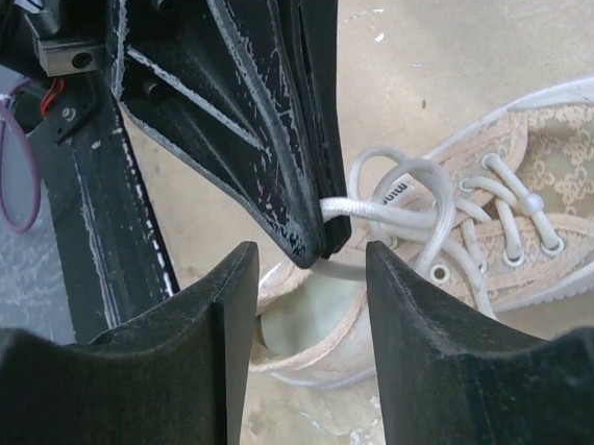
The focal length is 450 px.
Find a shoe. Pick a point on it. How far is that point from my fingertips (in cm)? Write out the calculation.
Where the fingertips would meet: pixel (311, 248), depth ≈ 15.0 cm
Shoe: pixel (582, 179), depth ≈ 20.1 cm
Ahead = object depth - fingertip depth = 20.1 - 15.0 = 5.1 cm
Right of the fingertips ≈ 12.1 cm
Down from the fingertips ≈ -2.5 cm
Straight-line distance = √(ahead² + right² + down²) = √(5.1² + 12.1² + (-2.5)²) = 13.4 cm
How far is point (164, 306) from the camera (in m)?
0.092
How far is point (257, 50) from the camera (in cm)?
10.8
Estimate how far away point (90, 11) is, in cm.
13.4
